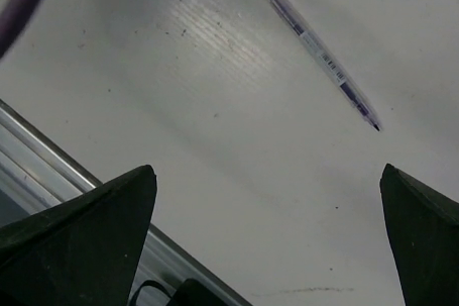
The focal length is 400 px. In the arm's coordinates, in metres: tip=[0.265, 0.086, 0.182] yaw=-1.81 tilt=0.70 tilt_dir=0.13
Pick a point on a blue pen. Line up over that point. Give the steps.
Blue pen: pixel (316, 47)
Where the gripper would land: (339, 101)
Offset right in the image ≈ -0.018 m
Offset up in the image ≈ 0.040 m
Image right, in the arm's axes = (cos(yaw), sin(yaw)) = (cos(-1.81), sin(-1.81)) = (-0.237, -0.972)
Image up, in the arm's axes = (-sin(yaw), cos(yaw)) = (0.972, -0.237)
Move = offset right * image right + offset up * image up = -0.018 * (-0.237, -0.972) + 0.040 * (0.972, -0.237) = (0.043, 0.008) m
New position = tip + move = (0.265, 0.086) + (0.043, 0.008) = (0.308, 0.094) m
Distance to move = sqrt(0.043^2 + 0.008^2) = 0.044 m
Lined up before the move (within 0.02 m)? 0.044 >= 0.02, so no
